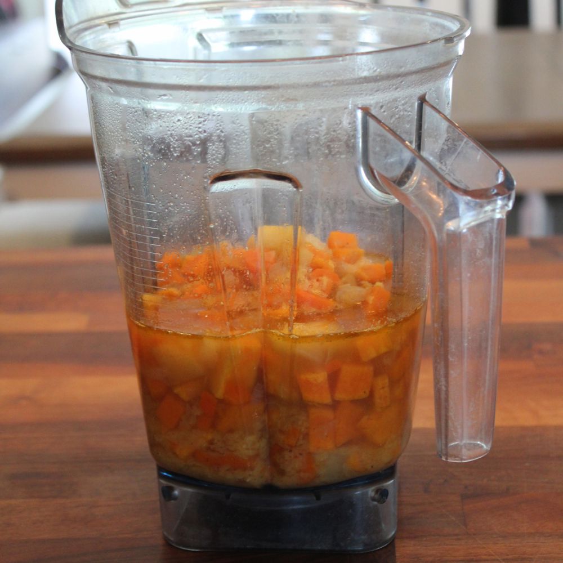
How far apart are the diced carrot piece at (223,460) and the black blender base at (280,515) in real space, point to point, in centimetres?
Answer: about 4.0 centimetres
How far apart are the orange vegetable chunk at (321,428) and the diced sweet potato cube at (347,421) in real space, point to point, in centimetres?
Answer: about 1.3 centimetres
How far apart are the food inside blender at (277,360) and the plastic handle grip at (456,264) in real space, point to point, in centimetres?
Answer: about 9.7 centimetres
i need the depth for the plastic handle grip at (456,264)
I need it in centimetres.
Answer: about 49.8 centimetres
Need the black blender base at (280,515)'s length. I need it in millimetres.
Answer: about 112 millimetres
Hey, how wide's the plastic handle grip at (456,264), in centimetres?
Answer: about 3.0 centimetres
